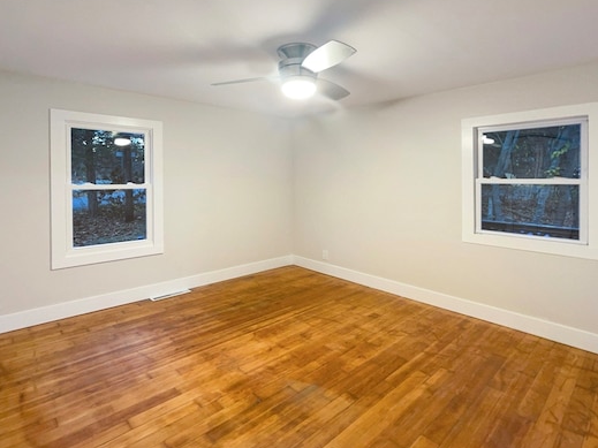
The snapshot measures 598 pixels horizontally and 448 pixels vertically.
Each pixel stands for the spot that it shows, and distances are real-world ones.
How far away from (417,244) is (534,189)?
4.05 feet

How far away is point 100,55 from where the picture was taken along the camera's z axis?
2.74 metres

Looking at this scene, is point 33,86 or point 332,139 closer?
point 33,86

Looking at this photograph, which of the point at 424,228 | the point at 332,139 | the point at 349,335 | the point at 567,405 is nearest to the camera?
the point at 567,405

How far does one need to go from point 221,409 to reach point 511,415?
175 cm

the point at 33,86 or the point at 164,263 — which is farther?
the point at 164,263

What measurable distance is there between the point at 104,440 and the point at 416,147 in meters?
3.85

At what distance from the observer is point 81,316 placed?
347cm

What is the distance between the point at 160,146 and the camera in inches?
161

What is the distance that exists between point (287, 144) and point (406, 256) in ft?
8.40

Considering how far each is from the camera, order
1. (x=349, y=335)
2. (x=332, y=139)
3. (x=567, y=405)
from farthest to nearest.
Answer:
(x=332, y=139), (x=349, y=335), (x=567, y=405)

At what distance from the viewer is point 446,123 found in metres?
3.80

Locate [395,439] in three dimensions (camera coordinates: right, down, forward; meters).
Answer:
(0.52, 1.17, 1.87)

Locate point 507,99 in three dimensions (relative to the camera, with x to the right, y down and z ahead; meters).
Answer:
(1.92, -1.14, 3.38)

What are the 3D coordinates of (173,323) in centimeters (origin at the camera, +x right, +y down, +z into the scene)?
(-123, 97, 335)

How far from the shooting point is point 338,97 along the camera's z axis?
3.19m

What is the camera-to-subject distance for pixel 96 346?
2.85m

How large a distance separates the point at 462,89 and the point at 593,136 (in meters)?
1.22

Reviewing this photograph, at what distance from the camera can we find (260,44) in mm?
2529

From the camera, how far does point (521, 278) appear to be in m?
3.36

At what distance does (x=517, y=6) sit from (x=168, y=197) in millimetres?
3630

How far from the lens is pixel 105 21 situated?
7.19 ft

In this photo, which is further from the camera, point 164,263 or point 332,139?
point 332,139
